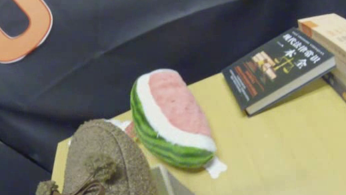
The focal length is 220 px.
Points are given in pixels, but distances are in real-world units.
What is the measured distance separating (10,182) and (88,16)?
77.5 centimetres

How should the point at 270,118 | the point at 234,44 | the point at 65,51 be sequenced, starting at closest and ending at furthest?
the point at 270,118
the point at 65,51
the point at 234,44

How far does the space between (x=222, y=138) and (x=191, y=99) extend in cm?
12.7

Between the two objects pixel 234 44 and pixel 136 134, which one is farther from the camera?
pixel 234 44

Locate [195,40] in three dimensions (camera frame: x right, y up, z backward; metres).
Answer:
(0.078, 0.219, -0.698)

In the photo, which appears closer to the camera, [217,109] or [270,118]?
[270,118]

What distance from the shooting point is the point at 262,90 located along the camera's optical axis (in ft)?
1.555

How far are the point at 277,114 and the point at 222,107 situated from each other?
0.484ft

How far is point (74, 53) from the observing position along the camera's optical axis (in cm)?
63.5

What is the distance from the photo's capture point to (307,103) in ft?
1.509

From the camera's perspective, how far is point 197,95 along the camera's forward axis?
24.71 inches

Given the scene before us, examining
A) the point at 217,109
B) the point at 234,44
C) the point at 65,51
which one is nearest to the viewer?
the point at 217,109

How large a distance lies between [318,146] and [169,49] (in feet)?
1.778

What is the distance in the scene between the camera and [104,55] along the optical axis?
66.5cm

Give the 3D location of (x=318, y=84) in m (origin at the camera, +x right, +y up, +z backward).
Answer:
(0.398, 0.065, -0.487)

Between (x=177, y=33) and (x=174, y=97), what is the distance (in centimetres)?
32.7

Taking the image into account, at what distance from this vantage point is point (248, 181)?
14.69 inches

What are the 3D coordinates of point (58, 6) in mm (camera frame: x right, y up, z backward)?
(-334, 344, -538)

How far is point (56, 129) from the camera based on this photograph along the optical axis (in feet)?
2.516

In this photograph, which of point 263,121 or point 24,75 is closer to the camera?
point 263,121

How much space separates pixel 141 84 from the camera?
49.7cm

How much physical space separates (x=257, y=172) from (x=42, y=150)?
34.21 inches

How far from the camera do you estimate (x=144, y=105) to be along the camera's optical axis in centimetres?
44.3
